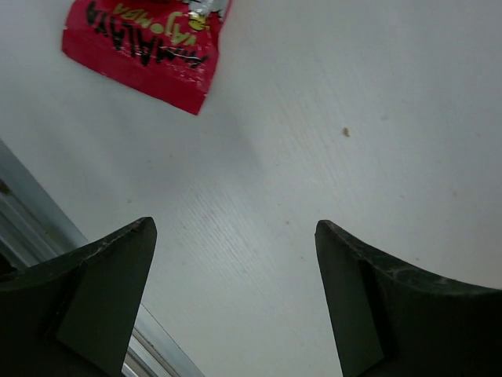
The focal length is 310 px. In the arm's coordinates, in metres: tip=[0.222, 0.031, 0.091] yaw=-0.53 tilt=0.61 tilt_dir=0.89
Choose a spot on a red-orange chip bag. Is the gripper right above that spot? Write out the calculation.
Red-orange chip bag: at (155, 46)
Spot straight below the gripper: (227, 183)
Error right in the picture ~ -0.041 m
Error up in the picture ~ 0.088 m
Picture right, in the arm's axes = (cos(yaw), sin(yaw)) = (cos(-0.53), sin(-0.53)) = (0.863, -0.506)
Picture up, in the arm's axes = (-sin(yaw), cos(yaw)) = (0.506, 0.863)
Move = error right * picture right + error up * picture up = -0.041 * (0.863, -0.506) + 0.088 * (0.506, 0.863) = (0.009, 0.097) m
New position = tip + move = (0.222, 0.031) + (0.009, 0.097) = (0.231, 0.128) m
Distance to move = sqrt(0.009**2 + 0.097**2) = 0.097 m
Lined up (within 0.02 m)? 0.097 >= 0.02, so no
